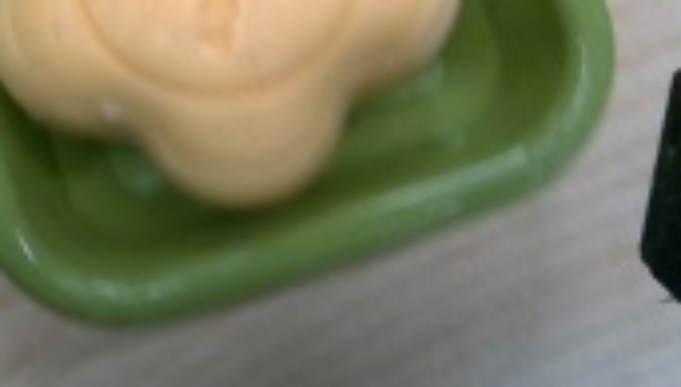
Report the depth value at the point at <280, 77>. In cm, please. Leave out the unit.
10.6

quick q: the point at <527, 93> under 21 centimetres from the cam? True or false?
True

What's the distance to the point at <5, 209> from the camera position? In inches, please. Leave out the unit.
4.3

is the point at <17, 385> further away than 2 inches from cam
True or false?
True

